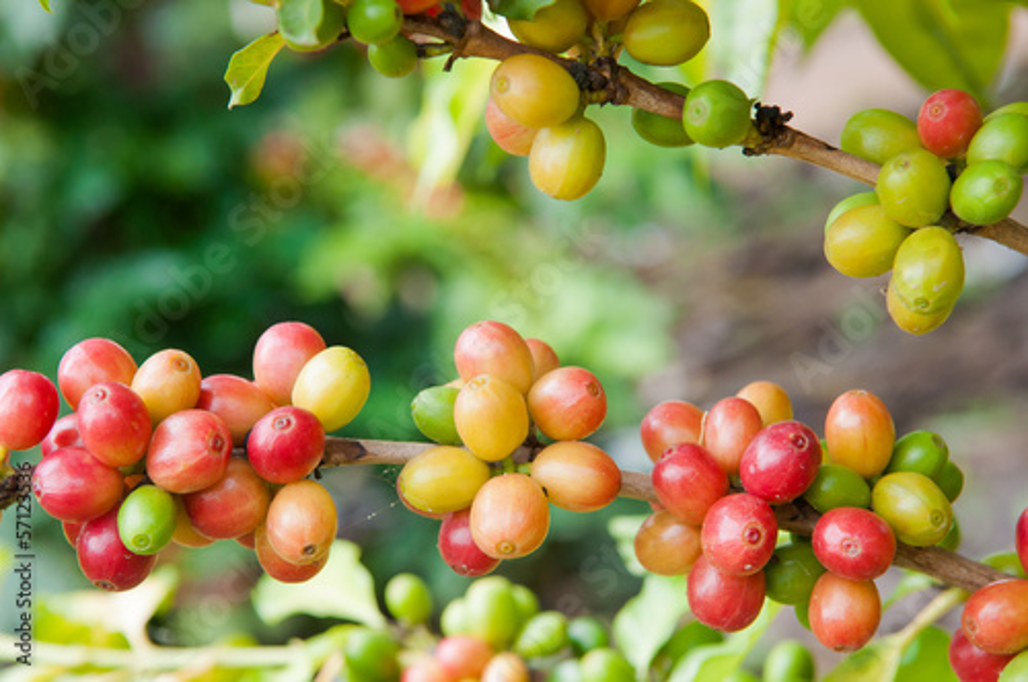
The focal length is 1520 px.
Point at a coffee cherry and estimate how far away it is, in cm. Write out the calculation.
Position in the image: (77, 485)
Edges: (33, 477), (120, 494)
Size in pixels = √((120 - 33)² + (494 - 477)²) = 89 px
True size ≈ 1.4 cm
Distance = focal length · true size / size in pixels = 1520 · 1.4 / 89 = 23.9 cm
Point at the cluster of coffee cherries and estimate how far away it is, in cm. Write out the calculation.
Position in the image: (792, 469)
Edges: (661, 506), (948, 510)
Size in pixels = √((948 - 661)² + (510 - 506)²) = 287 px
True size ≈ 4.8 cm
Distance = focal length · true size / size in pixels = 1520 · 4.8 / 287 = 25.4 cm
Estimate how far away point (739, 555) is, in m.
0.244
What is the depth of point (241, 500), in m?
0.245
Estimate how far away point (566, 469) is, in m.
0.250
